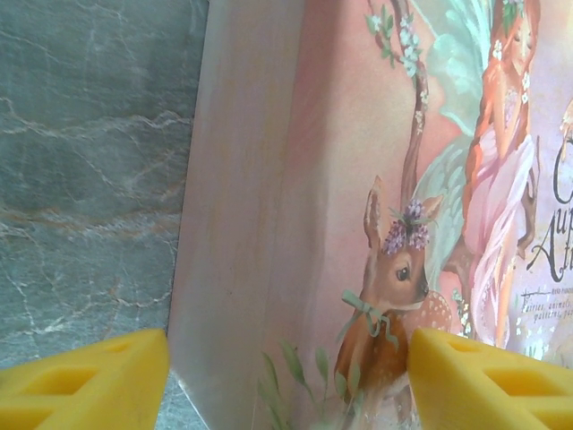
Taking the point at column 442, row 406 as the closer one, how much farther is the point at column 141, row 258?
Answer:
58 mm.
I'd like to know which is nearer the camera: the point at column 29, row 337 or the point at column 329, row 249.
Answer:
The point at column 329, row 249.
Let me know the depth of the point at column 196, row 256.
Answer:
121 mm.
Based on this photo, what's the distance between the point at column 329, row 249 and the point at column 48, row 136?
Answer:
100 mm.
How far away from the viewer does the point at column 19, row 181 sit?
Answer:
110 mm.
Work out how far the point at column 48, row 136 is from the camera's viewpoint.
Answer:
113 mm.
